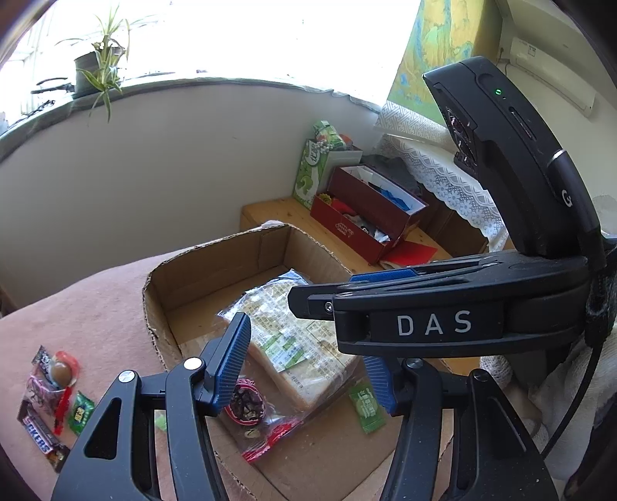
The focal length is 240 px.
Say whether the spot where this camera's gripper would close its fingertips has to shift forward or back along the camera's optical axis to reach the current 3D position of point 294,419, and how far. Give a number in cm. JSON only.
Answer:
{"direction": "forward", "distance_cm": 2.4}

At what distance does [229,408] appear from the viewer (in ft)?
0.44

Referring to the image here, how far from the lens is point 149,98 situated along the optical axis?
36.7 cm

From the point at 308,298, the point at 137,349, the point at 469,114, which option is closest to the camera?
the point at 469,114

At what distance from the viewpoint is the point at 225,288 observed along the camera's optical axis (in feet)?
0.81

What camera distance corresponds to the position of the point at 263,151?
69.0 cm

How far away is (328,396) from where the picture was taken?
16.4cm

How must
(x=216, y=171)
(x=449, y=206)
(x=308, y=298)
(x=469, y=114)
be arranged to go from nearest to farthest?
(x=469, y=114) < (x=308, y=298) < (x=216, y=171) < (x=449, y=206)

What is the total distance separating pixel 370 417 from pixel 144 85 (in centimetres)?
69.6

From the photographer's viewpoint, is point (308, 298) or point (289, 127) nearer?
point (308, 298)

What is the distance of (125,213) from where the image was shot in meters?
0.51

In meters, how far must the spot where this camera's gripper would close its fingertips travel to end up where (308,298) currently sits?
0.02

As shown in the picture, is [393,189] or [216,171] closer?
[216,171]

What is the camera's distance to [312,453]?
140 millimetres

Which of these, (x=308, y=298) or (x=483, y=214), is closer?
(x=308, y=298)

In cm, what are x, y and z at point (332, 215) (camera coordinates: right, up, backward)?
(9.2, 13.5, -76.6)

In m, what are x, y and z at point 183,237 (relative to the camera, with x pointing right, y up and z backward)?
(-0.397, 0.062, -0.708)

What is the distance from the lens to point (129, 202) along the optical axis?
1.651 ft

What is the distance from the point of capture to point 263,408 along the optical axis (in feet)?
0.47

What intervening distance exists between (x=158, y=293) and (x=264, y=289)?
0.10 metres

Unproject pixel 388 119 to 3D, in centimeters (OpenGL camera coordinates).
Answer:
(36.8, 59.7, -86.1)

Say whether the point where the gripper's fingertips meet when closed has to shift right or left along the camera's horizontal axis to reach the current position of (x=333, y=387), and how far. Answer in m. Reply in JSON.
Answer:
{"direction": "right", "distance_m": 0.023}

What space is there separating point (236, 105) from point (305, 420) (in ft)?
2.24

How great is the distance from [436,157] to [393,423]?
3.569ft

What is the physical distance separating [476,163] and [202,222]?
76.9cm

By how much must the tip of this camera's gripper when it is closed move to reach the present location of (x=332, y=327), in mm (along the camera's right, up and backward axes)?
(23, -23, -56)

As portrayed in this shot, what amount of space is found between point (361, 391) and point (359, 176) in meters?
0.78
